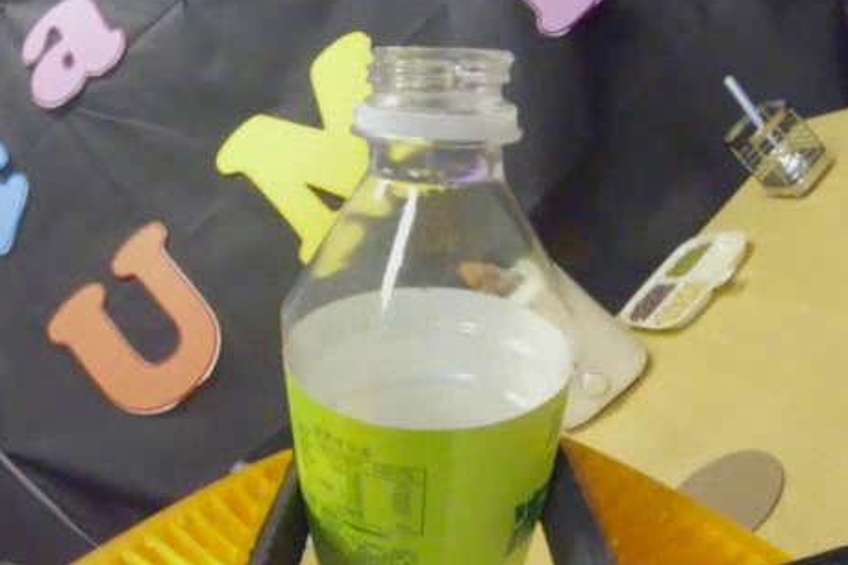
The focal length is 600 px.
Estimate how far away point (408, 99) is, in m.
0.109
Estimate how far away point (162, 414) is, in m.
0.836
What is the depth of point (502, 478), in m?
0.107
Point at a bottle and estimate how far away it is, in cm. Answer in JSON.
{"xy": [423, 319], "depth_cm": 10.7}
